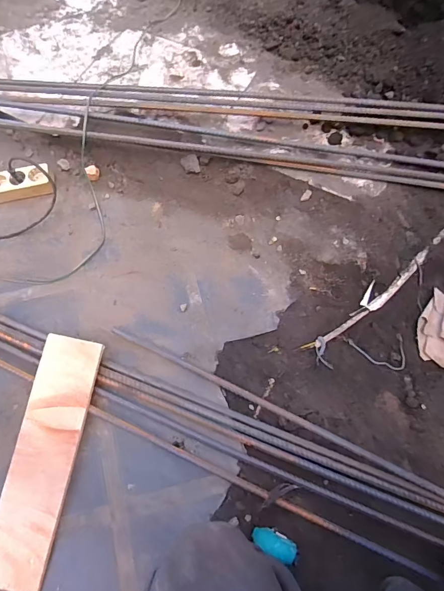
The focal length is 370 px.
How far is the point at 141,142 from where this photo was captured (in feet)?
2.796

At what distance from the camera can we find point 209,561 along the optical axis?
30.6cm

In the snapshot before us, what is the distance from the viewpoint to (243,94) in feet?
2.916

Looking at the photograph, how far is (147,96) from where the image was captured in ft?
2.894

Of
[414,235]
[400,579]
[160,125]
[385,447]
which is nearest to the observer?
[400,579]

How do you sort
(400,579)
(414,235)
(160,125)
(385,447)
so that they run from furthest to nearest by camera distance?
(160,125) > (414,235) > (385,447) > (400,579)

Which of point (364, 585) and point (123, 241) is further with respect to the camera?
point (123, 241)

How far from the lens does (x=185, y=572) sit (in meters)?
0.301

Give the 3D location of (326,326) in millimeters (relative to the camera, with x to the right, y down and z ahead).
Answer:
(198, 62, 732)

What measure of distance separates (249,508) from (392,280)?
495 millimetres

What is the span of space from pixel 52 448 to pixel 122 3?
3.731 ft

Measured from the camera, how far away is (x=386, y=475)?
62.9 cm

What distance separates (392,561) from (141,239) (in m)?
0.731

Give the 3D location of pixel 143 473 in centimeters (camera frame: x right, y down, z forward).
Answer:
(-14.1, 31.5, 62.8)

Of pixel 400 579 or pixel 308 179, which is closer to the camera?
pixel 400 579

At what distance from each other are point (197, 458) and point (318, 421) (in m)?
0.238

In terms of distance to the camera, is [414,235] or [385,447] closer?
[385,447]

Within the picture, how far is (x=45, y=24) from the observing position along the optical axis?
100.4 cm

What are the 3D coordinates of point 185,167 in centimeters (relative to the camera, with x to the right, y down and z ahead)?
(-8.6, -28.4, 83.5)

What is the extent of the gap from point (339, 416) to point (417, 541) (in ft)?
0.703

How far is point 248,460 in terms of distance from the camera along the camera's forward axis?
2.090ft

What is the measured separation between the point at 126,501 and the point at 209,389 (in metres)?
0.237

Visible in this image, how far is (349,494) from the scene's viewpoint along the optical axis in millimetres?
630
